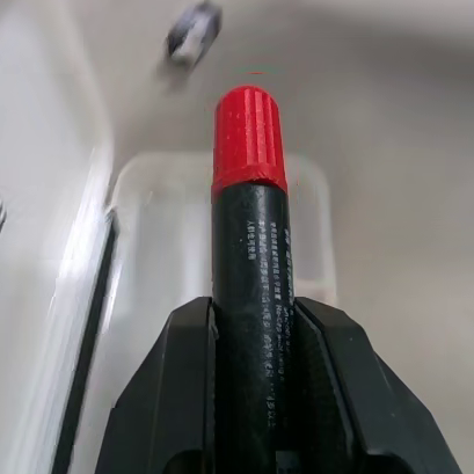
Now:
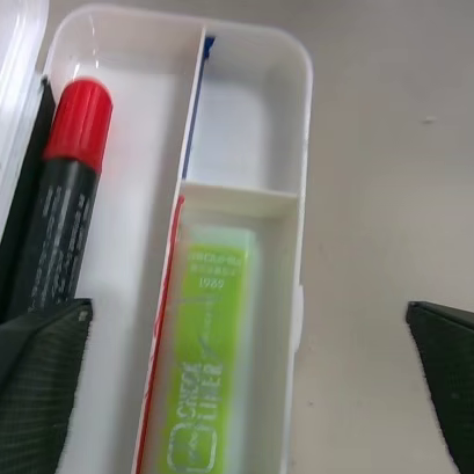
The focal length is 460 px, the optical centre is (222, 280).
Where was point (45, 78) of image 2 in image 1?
[112, 208]
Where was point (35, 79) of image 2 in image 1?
[103, 214]
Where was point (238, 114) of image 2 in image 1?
hidden
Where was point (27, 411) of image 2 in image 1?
on the gripper
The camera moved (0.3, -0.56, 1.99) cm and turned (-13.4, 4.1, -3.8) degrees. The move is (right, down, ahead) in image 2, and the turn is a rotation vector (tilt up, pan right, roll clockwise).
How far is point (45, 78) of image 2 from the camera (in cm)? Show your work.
In image 1: (112, 208)
Lens distortion: small
Corrected for the turn = (112, 208) rotated by (13.4, -4.1, 3.8) degrees = (77, 79)
Parallax in x = 77 - 45 = 32 px
Pixels from centre = 77 - 222 = -145 px
Depth = (focal length * move right - pixels from centre * move ahead) / parallax = (460 * 0.3 - (-145) * 1.99) / 32 = (138 - (-288.55)) / 32 = 426.55 / 32 = 13.3 cm
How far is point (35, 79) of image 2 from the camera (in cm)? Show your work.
In image 1: (103, 214)
Lens distortion: small
Corrected for the turn = (103, 214) rotated by (13.4, -4.1, 3.8) degrees = (67, 85)
Parallax in x = 67 - 35 = 32 px
Pixels from centre = 67 - 222 = -155 px
Depth = (focal length * move right - pixels from centre * move ahead) / parallax = (460 * 0.3 - (-155) * 1.99) / 32 = (138 - (-308.45)) / 32 = 446.45 / 32 = 14.0 cm
